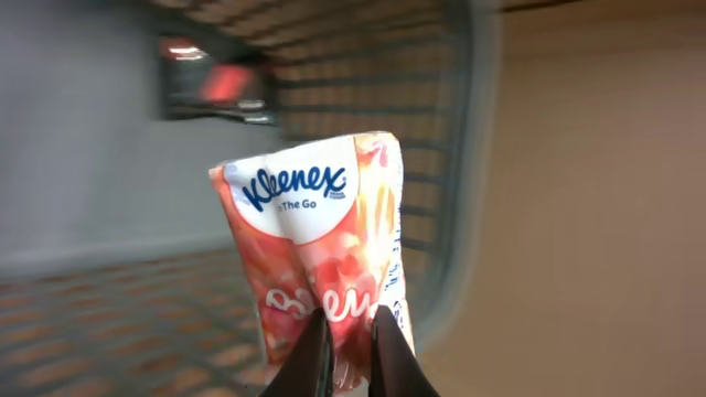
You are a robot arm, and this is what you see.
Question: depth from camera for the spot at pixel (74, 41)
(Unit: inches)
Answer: 10.7

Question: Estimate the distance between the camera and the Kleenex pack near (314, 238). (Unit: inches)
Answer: 3.5

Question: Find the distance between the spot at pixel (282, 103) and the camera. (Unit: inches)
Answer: 17.8

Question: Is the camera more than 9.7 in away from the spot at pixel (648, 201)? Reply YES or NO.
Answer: YES

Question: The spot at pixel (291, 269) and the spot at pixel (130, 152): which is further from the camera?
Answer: spot at pixel (130, 152)

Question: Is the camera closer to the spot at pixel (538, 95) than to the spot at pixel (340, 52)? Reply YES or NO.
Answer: NO

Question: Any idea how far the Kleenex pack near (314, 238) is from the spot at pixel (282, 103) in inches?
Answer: 15.5

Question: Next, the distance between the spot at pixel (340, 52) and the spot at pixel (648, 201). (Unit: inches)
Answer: 18.7

